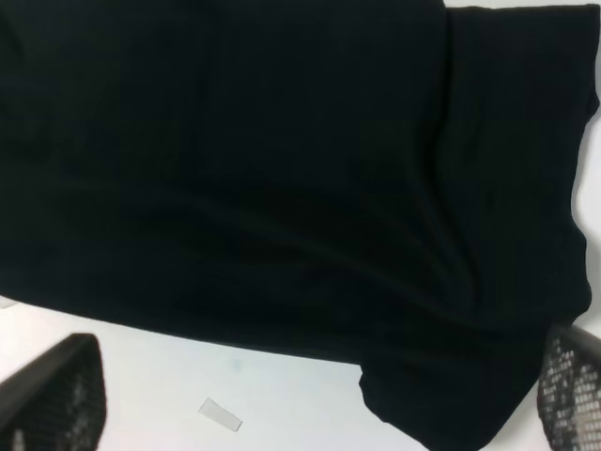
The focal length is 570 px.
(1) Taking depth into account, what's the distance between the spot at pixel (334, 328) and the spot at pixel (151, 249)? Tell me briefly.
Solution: Best guess: 13.1 cm.
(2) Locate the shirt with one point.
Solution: (282, 169)
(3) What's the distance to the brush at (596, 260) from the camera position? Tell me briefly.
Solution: This image doesn't seem to have a brush in it.
